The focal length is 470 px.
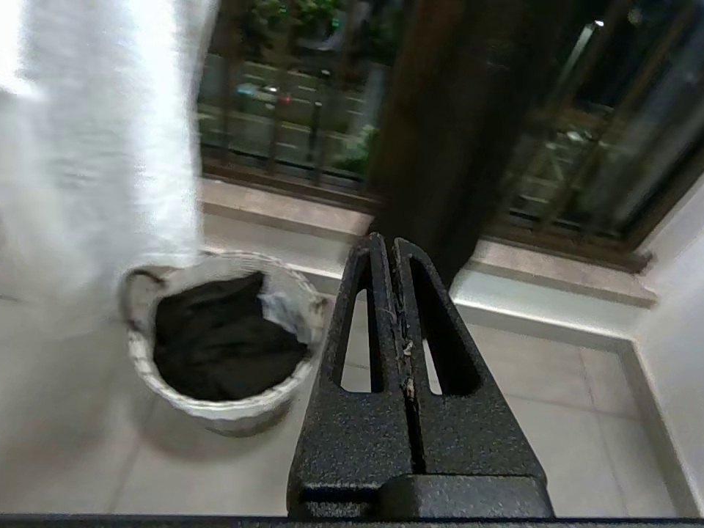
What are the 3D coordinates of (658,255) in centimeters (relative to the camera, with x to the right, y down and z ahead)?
(84.3, -2.3, 131.2)

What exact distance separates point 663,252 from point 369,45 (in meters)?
0.958

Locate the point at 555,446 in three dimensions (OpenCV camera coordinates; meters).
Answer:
(0.531, 0.478, 1.246)

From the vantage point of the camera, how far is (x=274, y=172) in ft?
4.107

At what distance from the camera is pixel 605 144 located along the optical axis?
1.147m

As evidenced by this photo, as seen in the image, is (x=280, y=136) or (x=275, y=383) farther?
(x=280, y=136)

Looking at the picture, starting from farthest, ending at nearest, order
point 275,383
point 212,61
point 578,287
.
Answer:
point 578,287
point 212,61
point 275,383

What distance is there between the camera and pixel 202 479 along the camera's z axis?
1020mm

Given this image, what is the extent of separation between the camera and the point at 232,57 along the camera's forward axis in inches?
41.63

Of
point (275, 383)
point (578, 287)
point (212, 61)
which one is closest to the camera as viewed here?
point (275, 383)

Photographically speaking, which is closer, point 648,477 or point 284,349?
point 284,349

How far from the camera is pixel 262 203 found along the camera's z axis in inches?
49.25

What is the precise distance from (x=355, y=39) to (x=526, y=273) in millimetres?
723

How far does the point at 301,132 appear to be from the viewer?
3.889 feet

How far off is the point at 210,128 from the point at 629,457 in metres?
1.384

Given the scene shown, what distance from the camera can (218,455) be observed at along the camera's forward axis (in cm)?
105.9

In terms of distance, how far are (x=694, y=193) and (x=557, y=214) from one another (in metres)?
0.323

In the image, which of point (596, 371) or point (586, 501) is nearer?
point (586, 501)

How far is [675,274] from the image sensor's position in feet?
4.236

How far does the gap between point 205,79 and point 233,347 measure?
63.3 cm

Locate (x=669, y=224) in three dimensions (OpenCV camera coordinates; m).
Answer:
(0.847, -0.105, 1.276)

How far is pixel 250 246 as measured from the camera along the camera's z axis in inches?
52.82

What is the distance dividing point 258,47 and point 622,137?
2.860 ft
